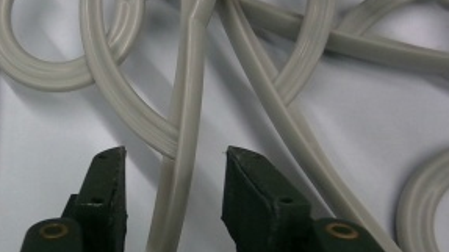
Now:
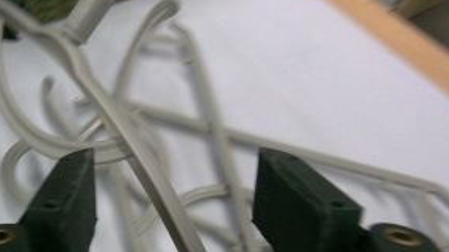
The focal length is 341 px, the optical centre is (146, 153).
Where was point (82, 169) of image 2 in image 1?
on the gripper
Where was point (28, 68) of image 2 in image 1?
out of view
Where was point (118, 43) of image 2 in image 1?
out of view
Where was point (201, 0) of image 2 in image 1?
out of view
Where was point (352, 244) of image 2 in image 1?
on the gripper
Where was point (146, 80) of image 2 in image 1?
out of view
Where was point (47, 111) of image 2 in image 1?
out of view
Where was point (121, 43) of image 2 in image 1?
out of view
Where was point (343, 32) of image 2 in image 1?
out of view
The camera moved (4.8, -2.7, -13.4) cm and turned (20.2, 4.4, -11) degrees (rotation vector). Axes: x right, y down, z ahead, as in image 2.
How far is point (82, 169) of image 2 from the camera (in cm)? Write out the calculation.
Match in image 1: it moves with the camera, so can't triangulate
Estimated depth: about 8.9 cm
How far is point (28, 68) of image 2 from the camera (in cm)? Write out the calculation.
Match in image 1: out of view, so can't triangulate
Estimated depth: about 35.4 cm
